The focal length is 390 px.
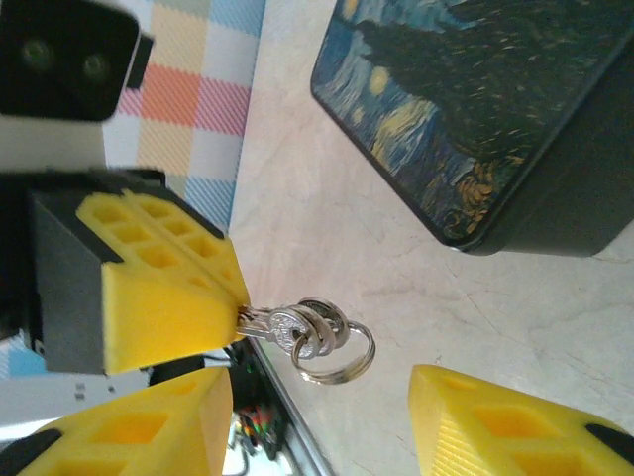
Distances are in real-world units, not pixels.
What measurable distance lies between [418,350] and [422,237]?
80 mm

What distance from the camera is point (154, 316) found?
10.8cm

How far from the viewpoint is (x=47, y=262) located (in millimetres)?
118

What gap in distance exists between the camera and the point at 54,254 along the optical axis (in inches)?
4.50

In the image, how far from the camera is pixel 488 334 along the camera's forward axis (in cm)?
22.5

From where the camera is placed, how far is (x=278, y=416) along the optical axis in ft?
1.50

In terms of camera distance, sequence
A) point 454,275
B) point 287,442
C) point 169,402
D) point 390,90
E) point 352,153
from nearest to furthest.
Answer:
point 169,402 < point 390,90 < point 454,275 < point 352,153 < point 287,442

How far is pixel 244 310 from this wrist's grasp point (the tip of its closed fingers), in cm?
3.6

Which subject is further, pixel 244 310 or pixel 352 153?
pixel 352 153

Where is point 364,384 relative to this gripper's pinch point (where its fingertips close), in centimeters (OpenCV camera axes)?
(4.2, 8.7, 23.4)

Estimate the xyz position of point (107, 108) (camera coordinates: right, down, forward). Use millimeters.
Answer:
(-75, -48, 142)

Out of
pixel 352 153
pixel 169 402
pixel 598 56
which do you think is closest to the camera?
pixel 169 402

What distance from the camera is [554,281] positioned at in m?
0.19

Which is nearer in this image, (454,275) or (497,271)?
(497,271)

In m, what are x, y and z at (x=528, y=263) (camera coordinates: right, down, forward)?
(0.115, 0.013, 0.207)

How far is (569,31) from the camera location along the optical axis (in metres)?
0.11

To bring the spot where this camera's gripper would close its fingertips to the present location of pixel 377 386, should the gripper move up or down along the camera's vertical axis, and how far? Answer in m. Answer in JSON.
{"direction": "down", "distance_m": 0.082}

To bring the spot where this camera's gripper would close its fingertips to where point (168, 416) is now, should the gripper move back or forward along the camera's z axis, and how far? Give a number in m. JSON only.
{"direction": "back", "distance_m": 0.025}

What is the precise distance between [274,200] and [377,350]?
27.6 centimetres

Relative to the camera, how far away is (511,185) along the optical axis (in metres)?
0.12

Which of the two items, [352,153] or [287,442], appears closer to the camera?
[352,153]

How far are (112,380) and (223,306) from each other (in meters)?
0.39

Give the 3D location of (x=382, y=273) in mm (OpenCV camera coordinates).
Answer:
(57, 27, 315)

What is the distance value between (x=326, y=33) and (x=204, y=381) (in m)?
0.23

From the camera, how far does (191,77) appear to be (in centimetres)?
66.0

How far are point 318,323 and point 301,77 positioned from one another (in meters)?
0.43

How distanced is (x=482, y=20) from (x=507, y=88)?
1.21 inches
